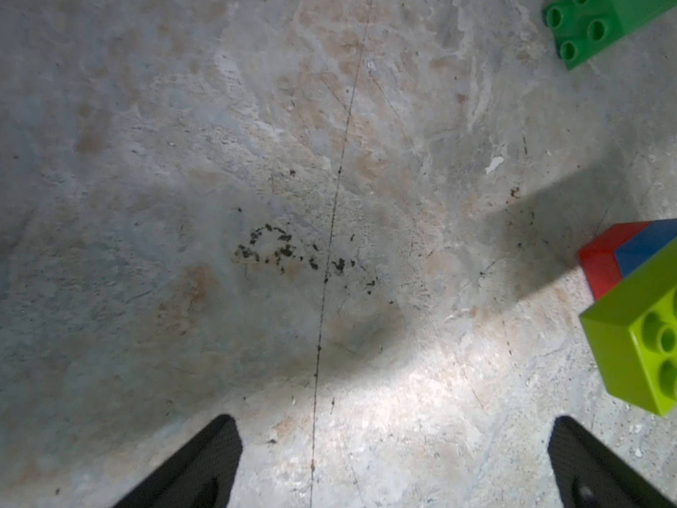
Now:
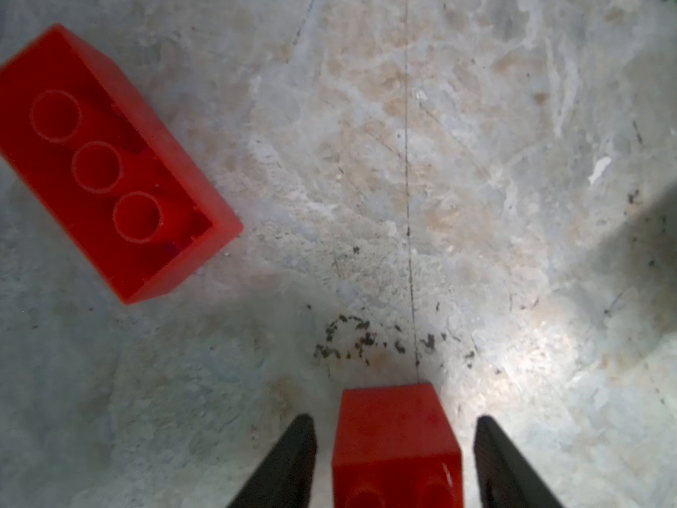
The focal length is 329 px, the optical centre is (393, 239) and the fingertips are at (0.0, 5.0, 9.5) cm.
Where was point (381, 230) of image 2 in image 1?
[317, 162]
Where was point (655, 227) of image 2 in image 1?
[526, 218]
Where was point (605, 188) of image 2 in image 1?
[496, 179]
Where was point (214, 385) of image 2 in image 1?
[131, 259]
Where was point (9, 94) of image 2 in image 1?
out of view
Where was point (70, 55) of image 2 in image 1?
out of view
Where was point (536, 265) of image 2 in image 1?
[436, 224]
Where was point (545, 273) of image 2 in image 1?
[442, 232]
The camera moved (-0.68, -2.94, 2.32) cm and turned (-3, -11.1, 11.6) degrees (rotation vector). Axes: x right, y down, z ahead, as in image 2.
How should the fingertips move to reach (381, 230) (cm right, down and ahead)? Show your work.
Same point in image 1: (317, 162)
Lens distortion: small
Without the rotation = (317, 162) rotated by (3, 11.1, -11.6) degrees = (366, 157)
Shift in y = 157 − 230 = -73 px
Pixels from centre = 157 − 239 = -82 px
Depth = (focal length × move down − pixels from centre × move ahead) / shift = (329 × (-2.94) − (-82) × 2.32) / (-73) = (-967.26 − (-190.24)) / (-73) = -777.02 / (-73) = 10.6 cm
Right of the camera = (x − centre x) × depth / focal length = (381 − 393) × 10.6 / 329 = -0.4 cm
Down from the camera = (y − centre y) × depth / focal length = (230 − 239) × 10.6 / 329 = -0.3 cm
From the fingertips = (right, down, depth) − fingertips = (-0.4, -0.3, 10.6) − (0.0, 5.0, 9.5) = (-0.4, -5.3, 1.1) cm
Between the fingers? no
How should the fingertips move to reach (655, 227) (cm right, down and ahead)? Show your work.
Same point in image 1: (526, 218)
Lens distortion: small
Without the rotation = (526, 218) rotated by (3, 11.1, -11.6) degrees = (599, 161)
Shift in y = 161 − 227 = -66 px
Pixels from centre = 161 − 239 = -78 px
Depth = (focal length × move down − pixels from centre × move ahead) / shift = (329 × (-2.94) − (-78) × 2.32) / (-66) = (-967.26 − (-180.96)) / (-66) = -786.3 / (-66) = 11.9 cm
Right of the camera = (x − centre x) × depth / focal length = (655 − 393) × 11.9 / 329 = 9.5 cm
Down from the camera = (y − centre y) × depth / focal length = (227 − 239) × 11.9 / 329 = -0.4 cm
From the fingertips = (right, down, depth) − fingertips = (9.5, -0.4, 11.9) − (0.0, 5.0, 9.5) = (9.5, -5.4, 2.4) cm
Between the fingers? no
